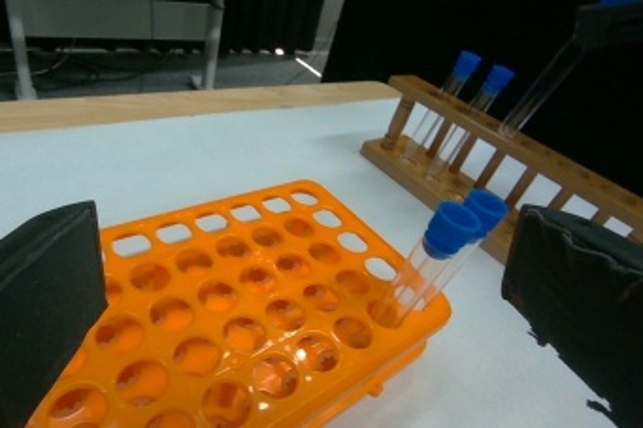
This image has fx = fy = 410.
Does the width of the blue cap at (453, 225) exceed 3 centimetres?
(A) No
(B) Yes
(A)

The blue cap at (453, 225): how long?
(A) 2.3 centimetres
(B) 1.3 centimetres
(A)

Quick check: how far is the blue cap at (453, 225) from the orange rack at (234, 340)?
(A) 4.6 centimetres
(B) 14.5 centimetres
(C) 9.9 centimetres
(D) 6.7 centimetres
(C)

